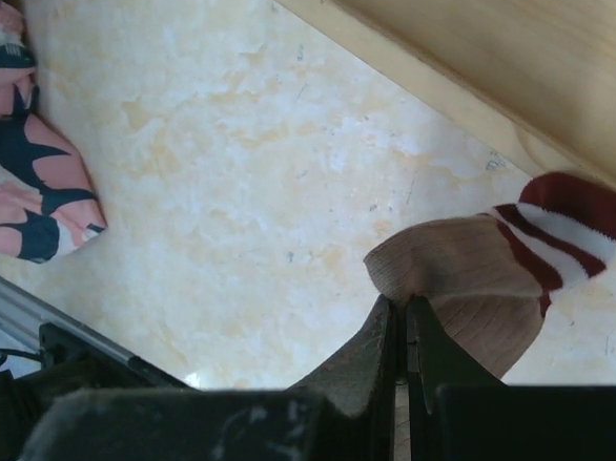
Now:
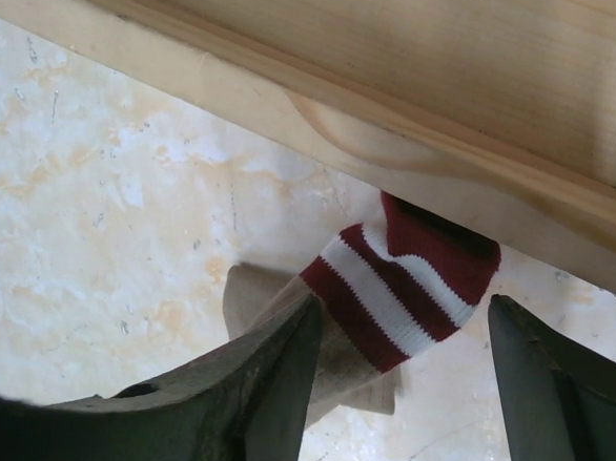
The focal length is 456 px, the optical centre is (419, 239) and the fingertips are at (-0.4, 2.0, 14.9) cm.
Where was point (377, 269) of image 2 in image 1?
[528, 230]
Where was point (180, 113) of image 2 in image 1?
[395, 116]
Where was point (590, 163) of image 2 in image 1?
out of view
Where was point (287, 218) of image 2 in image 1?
[449, 204]
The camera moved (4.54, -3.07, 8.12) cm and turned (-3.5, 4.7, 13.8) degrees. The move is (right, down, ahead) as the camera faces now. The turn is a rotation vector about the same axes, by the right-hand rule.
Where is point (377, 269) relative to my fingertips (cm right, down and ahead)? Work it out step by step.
In image 1: (528, 230)
Lens distortion: small
Corrected for the turn = (528, 230) rotated by (3.5, -4.7, -13.8) degrees = (481, 182)
Parallax in x = 481 - 377 = 104 px
Pixels from centre = 481 - 419 = 62 px
Depth = (focal length * move right - pixels from centre * move ahead) / parallax = (456 * 4.54 - 62 * 8.12) / 104 = (2070.24 - 503.44) / 104 = 1566.8 / 104 = 15.1 cm
Right of the camera = (x - centre x) * depth / focal length = (377 - 419) * 15.1 / 456 = -1.4 cm
Down from the camera = (y - centre y) * depth / focal length = (269 - 239) * 15.1 / 456 = 1.0 cm
Offset = (right, down, depth) - fingertips = (-1.4, 1.0, 15.1) - (-0.4, 2.0, 14.9) = (-1.0, -1.0, 0.2) cm
Would the fingertips close on that exact spot? maybe
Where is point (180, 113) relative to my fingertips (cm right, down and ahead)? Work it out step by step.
In image 1: (395, 116)
Lens distortion: small
Corrected for the turn = (395, 116) rotated by (3.5, -4.7, -13.8) degrees = (324, 99)
Parallax in x = 324 - 180 = 144 px
Pixels from centre = 324 - 419 = -95 px
Depth = (focal length * move right - pixels from centre * move ahead) / parallax = (456 * 4.54 - (-95) * 8.12) / 144 = (2070.24 - (-771.4)) / 144 = 2841.64 / 144 = 19.7 cm
Right of the camera ≈ -10.5 cm
Down from the camera ≈ -5.5 cm
Offset = (right, down, depth) - fingertips = (-10.5, -5.5, 19.7) - (-0.4, 2.0, 14.9) = (-10.1, -7.5, 4.8) cm
Would the fingertips close on that exact spot? no
